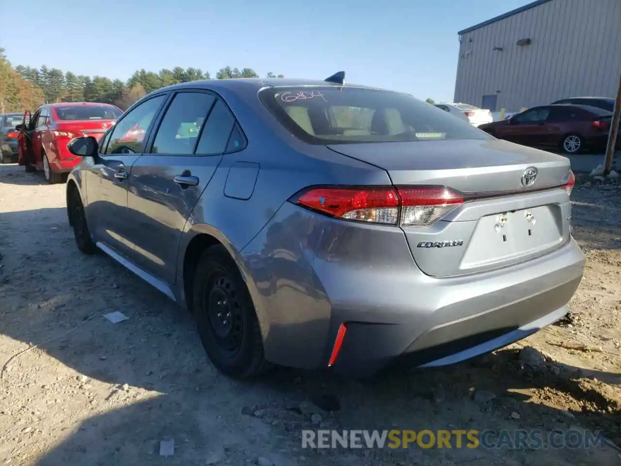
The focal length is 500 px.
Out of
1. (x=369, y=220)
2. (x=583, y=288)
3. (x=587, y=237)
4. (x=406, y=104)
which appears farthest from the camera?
(x=587, y=237)

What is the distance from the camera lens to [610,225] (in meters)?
6.04

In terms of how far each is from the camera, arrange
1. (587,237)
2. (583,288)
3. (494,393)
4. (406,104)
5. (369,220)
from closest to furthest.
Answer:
(369,220), (494,393), (406,104), (583,288), (587,237)

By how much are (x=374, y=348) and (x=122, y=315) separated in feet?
7.51

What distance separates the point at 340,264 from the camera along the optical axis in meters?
1.98

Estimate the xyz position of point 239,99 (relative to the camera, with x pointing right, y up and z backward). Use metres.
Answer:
(-0.39, 0.74, -2.74)

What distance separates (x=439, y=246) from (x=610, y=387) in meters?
1.41

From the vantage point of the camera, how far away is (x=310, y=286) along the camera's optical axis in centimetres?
203

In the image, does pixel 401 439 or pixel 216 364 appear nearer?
pixel 401 439

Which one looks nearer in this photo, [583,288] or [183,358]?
[183,358]

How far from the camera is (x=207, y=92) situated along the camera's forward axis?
3031 millimetres

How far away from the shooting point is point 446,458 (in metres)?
2.15

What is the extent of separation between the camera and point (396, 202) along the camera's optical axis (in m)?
1.96

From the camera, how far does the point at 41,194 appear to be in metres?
8.73

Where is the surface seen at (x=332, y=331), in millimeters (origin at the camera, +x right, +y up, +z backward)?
(89, -403, -2035)

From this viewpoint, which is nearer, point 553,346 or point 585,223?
point 553,346

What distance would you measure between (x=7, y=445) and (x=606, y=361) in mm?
3168

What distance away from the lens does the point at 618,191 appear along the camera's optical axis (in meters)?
8.05

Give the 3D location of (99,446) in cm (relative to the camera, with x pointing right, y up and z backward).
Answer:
(-95, -97, -224)

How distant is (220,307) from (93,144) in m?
2.29

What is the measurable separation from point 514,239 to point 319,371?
1067 mm

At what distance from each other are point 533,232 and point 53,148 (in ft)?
29.8

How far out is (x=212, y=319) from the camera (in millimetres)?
2832
